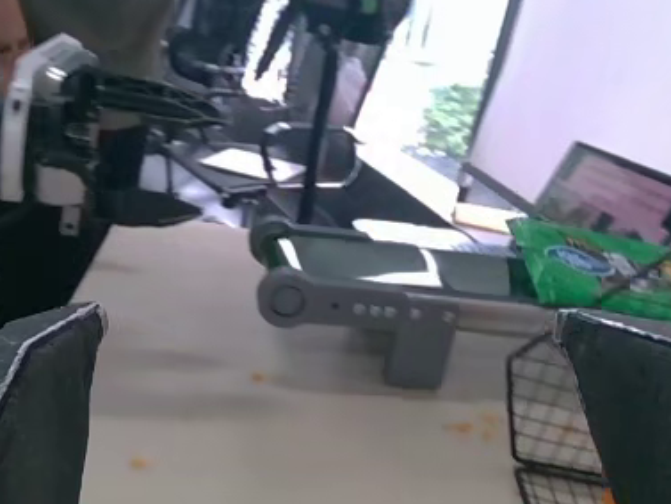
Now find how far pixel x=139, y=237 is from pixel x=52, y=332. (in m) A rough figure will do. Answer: The direct distance between pixel x=52, y=332 and pixel x=139, y=237 works out to 0.58 meters.
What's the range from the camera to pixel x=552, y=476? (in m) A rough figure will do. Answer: From where the picture was taken, pixel x=552, y=476 is about 0.43 meters away.
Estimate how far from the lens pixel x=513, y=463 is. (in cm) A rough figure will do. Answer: The distance between the lens and pixel x=513, y=463 is 43 centimeters.
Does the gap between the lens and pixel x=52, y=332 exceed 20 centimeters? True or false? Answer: false
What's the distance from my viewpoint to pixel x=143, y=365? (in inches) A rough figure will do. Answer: Looking through the camera, pixel x=143, y=365 is about 17 inches away.
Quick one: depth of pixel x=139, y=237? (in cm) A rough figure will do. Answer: Pixel x=139, y=237 is at a depth of 64 centimeters.
